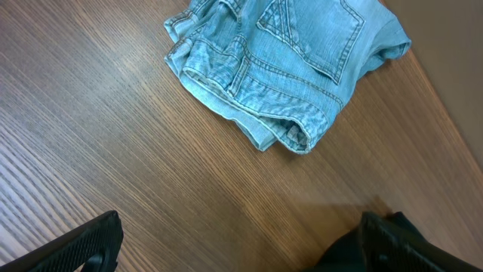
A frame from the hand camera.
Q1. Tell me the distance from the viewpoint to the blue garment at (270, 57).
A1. approx. 30.0 cm

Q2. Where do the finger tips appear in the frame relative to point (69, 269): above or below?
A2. above

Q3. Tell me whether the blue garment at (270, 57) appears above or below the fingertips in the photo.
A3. above

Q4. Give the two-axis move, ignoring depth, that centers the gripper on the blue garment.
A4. 3.5 cm right, 2.7 cm up

